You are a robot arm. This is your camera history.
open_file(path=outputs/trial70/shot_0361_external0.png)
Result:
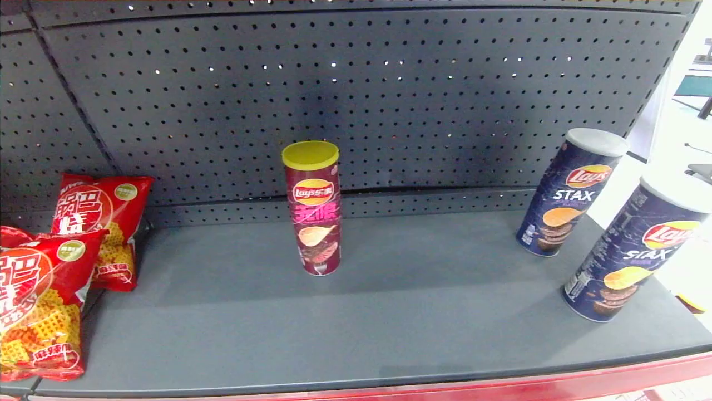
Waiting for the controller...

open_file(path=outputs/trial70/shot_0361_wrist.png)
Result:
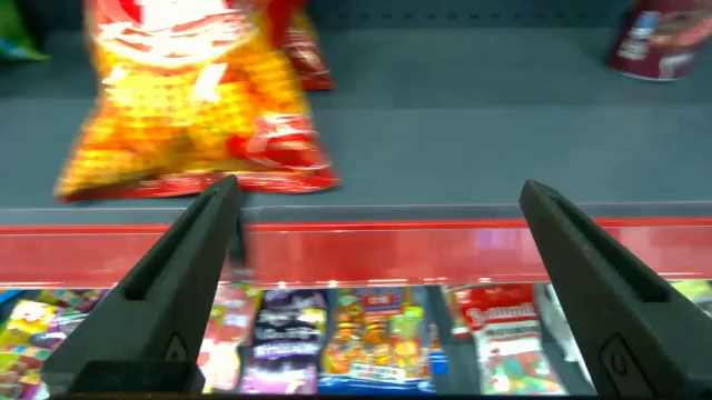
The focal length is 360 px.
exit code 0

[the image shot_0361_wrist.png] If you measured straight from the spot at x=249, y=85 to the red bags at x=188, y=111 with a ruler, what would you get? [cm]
3.3 centimetres
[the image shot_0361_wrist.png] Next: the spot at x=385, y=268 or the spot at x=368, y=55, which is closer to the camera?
the spot at x=385, y=268
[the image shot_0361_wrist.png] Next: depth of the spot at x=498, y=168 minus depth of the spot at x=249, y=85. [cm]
4.1 centimetres
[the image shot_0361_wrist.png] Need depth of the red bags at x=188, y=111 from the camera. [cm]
18.4 centimetres
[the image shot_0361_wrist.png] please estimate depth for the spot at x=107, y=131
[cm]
18.6 centimetres
